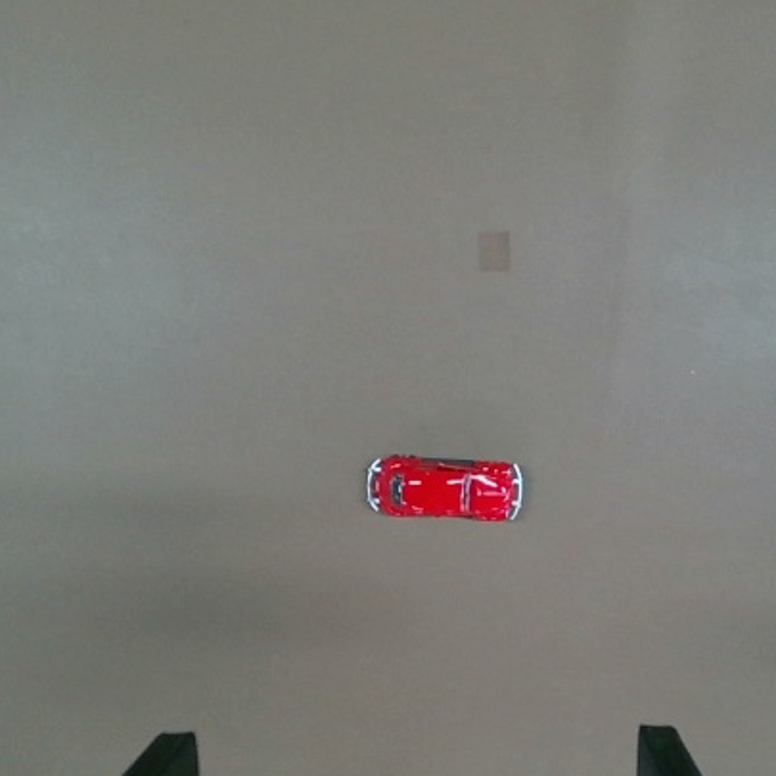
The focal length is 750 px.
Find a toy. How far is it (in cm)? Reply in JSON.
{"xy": [447, 485], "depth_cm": 55.3}
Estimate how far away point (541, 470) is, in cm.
57.8
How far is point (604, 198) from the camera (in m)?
0.55
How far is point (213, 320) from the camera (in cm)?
56.1
